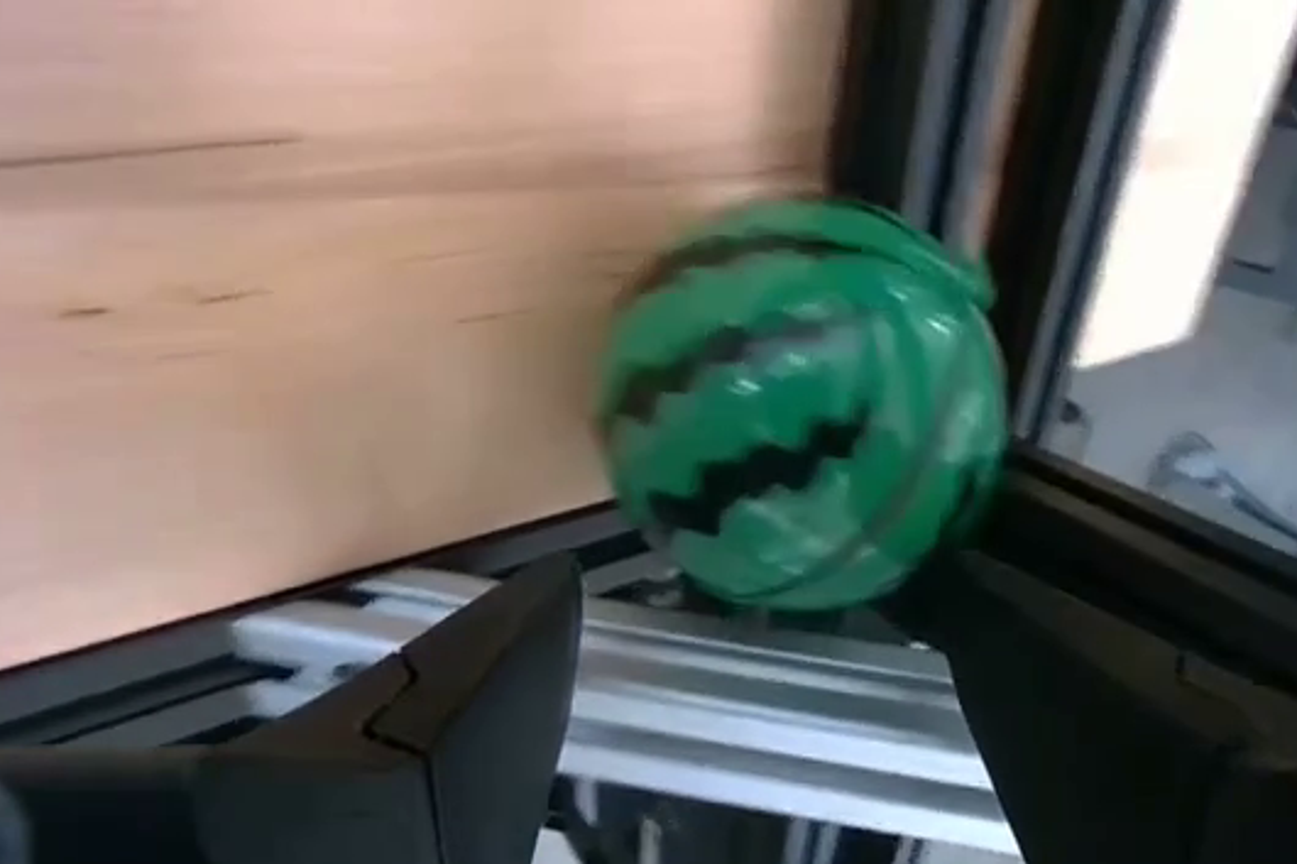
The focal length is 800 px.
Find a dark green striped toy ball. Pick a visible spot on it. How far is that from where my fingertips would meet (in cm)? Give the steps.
Where the fingertips would meet: at (776, 583), depth ≈ 10.9 cm
Dark green striped toy ball: at (799, 412), depth ≈ 9.2 cm
Ahead = object depth - fingertip depth = 9.2 - 10.9 = -1.7 cm
Right of the fingertips ≈ 0.1 cm
Down from the fingertips ≈ -2.3 cm
Total distance = √(ahead² + right² + down²) = √((-1.7)² + 0.1² + (-2.3)²) = 2.9 cm
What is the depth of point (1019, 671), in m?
0.09
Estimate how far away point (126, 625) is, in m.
0.11
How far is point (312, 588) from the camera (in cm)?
12.1
